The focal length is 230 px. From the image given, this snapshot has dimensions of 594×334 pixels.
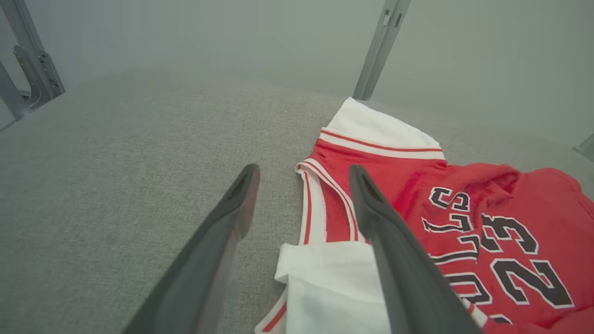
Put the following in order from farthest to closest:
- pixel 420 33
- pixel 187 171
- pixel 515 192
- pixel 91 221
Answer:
pixel 420 33 → pixel 515 192 → pixel 187 171 → pixel 91 221

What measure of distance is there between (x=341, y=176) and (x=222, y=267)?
0.195m

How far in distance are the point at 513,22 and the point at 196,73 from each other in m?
0.870

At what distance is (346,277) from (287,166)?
0.128 metres

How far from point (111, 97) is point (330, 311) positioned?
1.241 feet

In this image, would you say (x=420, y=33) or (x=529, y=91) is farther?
(x=529, y=91)

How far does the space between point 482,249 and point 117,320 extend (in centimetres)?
30.4

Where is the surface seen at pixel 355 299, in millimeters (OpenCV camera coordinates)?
(39, 94, 151)

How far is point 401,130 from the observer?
0.966ft

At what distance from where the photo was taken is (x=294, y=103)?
1.215 ft

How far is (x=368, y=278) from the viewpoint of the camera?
16.1cm

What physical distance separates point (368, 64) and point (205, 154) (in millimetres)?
626

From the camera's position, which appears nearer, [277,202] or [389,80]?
[277,202]

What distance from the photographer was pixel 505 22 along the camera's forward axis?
619mm

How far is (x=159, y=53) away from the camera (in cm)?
66.4

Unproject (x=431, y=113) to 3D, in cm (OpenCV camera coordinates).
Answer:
(27.6, -9.8, 46.5)

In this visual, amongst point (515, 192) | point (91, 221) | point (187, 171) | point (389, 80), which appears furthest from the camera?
point (389, 80)

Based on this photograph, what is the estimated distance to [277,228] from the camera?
196 millimetres

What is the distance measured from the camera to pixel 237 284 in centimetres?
16.1

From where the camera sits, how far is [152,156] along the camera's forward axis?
0.762 ft

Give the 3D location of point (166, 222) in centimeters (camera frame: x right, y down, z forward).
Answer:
(-10.8, 5.1, 18.3)

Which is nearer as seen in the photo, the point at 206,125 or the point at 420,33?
the point at 206,125

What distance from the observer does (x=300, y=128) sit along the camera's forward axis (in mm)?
312
